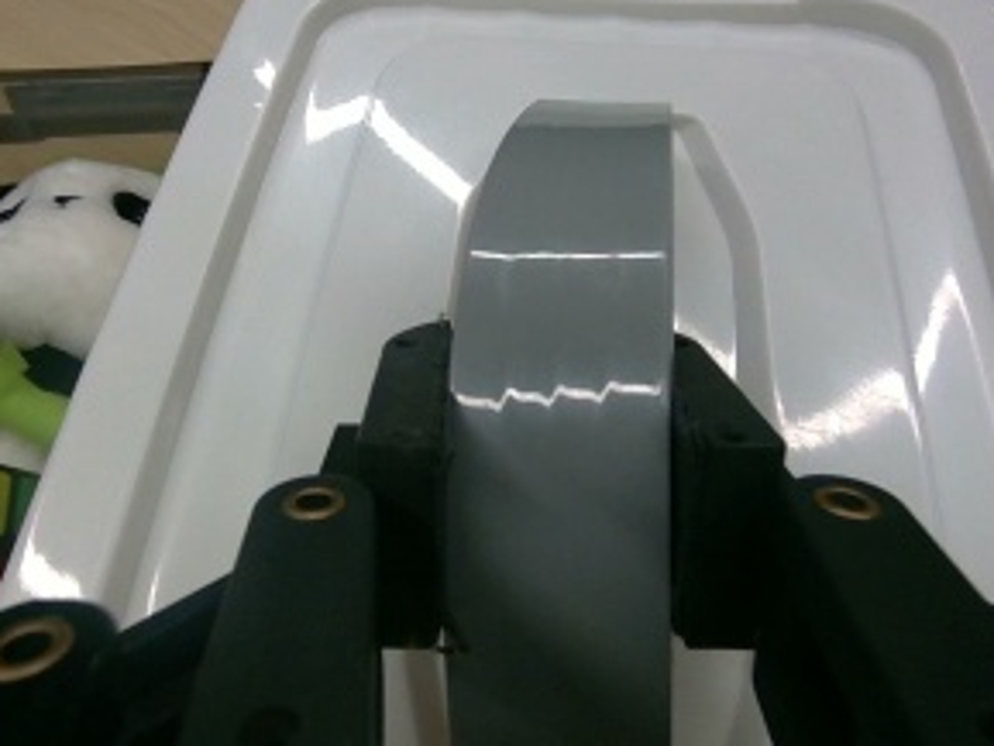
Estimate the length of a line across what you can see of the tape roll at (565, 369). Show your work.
Actual size ≈ 2.3 cm
Edges: (448, 424), (668, 424)
Size in the image = 668 - 448 = 220 px
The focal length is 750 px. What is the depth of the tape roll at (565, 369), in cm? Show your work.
Depth = focal length × actual size / size in the image = 750 × 2.3 / 220 = 7.8 cm
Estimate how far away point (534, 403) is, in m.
0.08
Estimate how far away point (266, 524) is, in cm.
6.6
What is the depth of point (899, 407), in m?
0.11
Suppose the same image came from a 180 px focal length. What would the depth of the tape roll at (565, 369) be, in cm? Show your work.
Depth = focal length × actual size / size in the image = 180 × 2.3 / 220 = 1.9 cm
